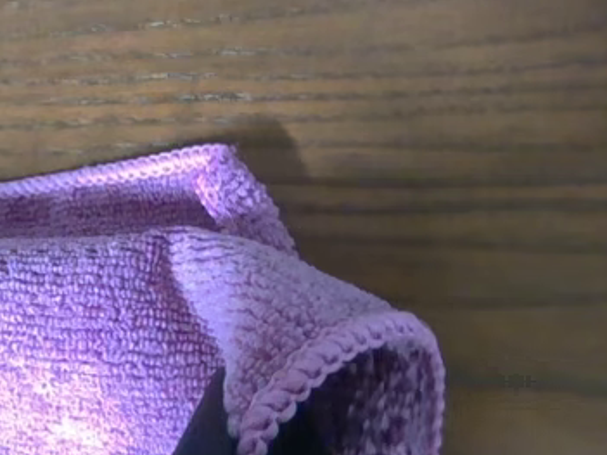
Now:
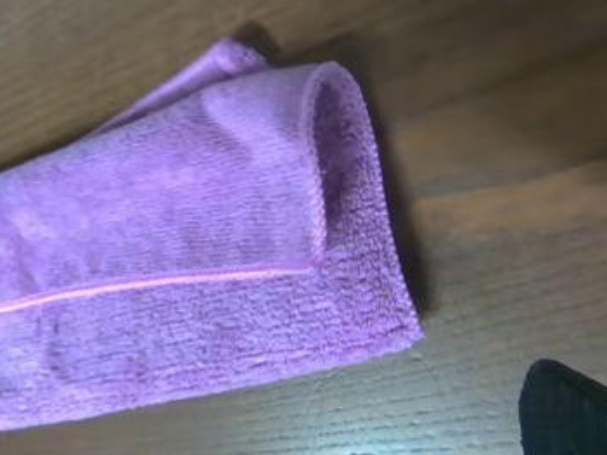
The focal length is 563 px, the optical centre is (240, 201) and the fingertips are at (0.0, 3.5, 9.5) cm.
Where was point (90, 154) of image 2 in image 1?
out of view
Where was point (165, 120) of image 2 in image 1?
[89, 259]
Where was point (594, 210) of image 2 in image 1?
out of view
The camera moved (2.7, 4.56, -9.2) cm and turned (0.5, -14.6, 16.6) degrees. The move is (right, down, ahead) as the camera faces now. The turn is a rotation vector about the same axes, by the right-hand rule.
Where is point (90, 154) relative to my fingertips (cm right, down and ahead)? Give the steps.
Same point in image 1: out of view, so can't triangulate
Depth by eye: about 21.7 cm
Right of the camera = (x - centre x) * depth / focal length = (90 - 240) * 21.7 / 563 = -5.8 cm
Down from the camera = (y - centre y) * depth / focal length = (154 - 201) * 21.7 / 563 = -1.8 cm
From the fingertips = (right, down, depth) - fingertips = (-5.8, -1.8, 21.7) - (0.0, 3.5, 9.5) = (-5.8, -5.3, 12.2) cm
Would closing now pinch that exact spot? no
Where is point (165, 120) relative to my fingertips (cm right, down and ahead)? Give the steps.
Same point in image 1: (89, 259)
Lens distortion: small
Corrected for the turn = (89, 259) rotated by (-0.5, 14.6, -16.6) degrees = (257, 281)
Parallax in y = 281 - 120 = 161 px
Pixels from centre = 281 - 201 = 80 px
Depth = (focal length * move down - pixels from centre * move ahead) / parallax = (563 * 4.56 - 80 * (-9.2)) / 161 = (2567.28 - (-736)) / 161 = 3303.28 / 161 = 20.5 cm
Right of the camera = (x - centre x) * depth / focal length = (165 - 240) * 20.5 / 563 = -2.7 cm
Down from the camera = (y - centre y) * depth / focal length = (120 - 201) * 20.5 / 563 = -2.9 cm
From the fingertips = (right, down, depth) - fingertips = (-2.7, -2.9, 20.5) - (0.0, 3.5, 9.5) = (-2.7, -6.4, 11.0) cm
Would closing now pinch that exact spot? no
